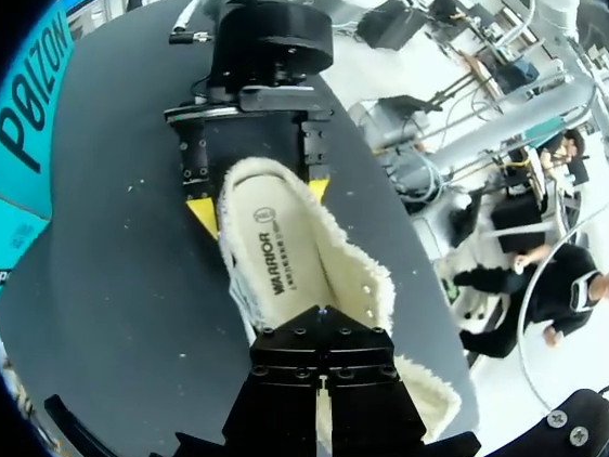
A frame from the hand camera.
Operator: Who is nearer to the camera, point [219, 291] or point [243, 282]?
A) point [219, 291]
B) point [243, 282]
Robot: B) point [243, 282]
Operator: Give the depth of point [233, 334] relative to the camera.
A) 18.1 cm
B) 30.2 cm
C) 10.9 cm
Robot: A) 18.1 cm
Operator: Does point [435, 69] or point [380, 116] sit farther from the camera?
A) point [435, 69]
B) point [380, 116]
Robot: A) point [435, 69]
Operator: What is the depth value of point [173, 339]?
A) 26.2 cm
B) 16.3 cm
C) 42.1 cm
Robot: B) 16.3 cm
Operator: Report the depth value at point [246, 353].
A) 18.1 cm
B) 39.4 cm
Robot: A) 18.1 cm
Operator: I'd like to know the distance between point [435, 69] and point [219, 291].
A) 183.0 cm
B) 301.2 cm
Robot: B) 301.2 cm
